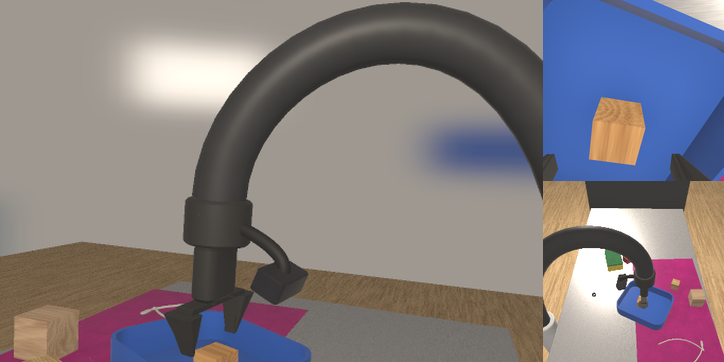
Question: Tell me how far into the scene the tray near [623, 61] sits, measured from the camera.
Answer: 0.111m

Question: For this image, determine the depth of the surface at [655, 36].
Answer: 0.105m

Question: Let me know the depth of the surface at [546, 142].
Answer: 0.138m

